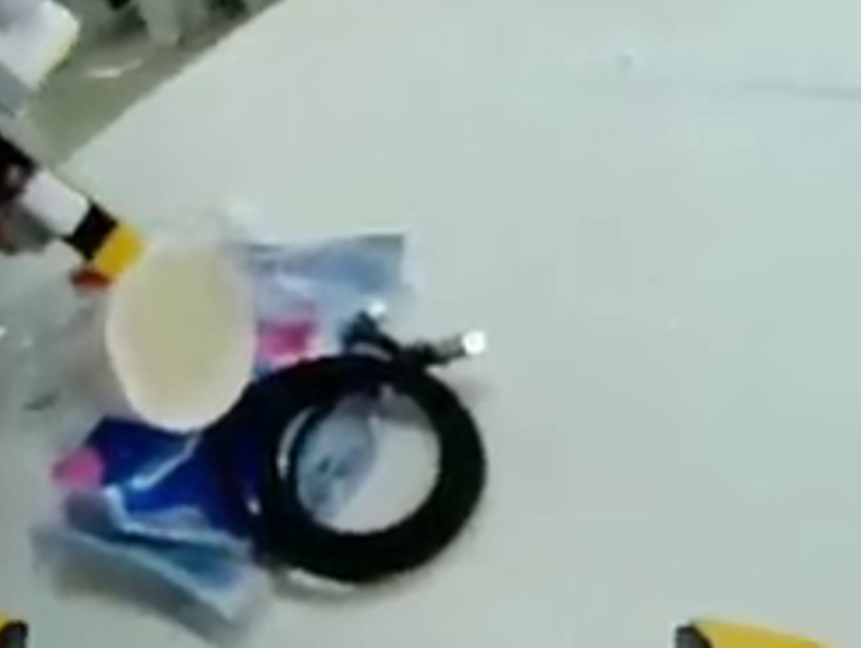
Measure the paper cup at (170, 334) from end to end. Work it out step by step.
Real size ≈ 7.3 cm
Endpoints: (160, 425), (180, 244)
Size in pixels = √((180 − 160)² + (425 − 244)²) = 182 px
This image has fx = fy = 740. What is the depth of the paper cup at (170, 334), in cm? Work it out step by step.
Distance from the camera = focal length × real size ÷ size in pixels = 740 × 7.3 ÷ 182 = 29.7 cm
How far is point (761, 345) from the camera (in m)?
0.28
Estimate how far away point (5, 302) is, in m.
0.52
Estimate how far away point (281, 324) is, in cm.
37.8
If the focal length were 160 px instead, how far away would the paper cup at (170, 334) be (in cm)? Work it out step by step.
Distance from the camera = focal length × real size ÷ size in pixels = 160 × 7.3 ÷ 182 = 6.4 cm
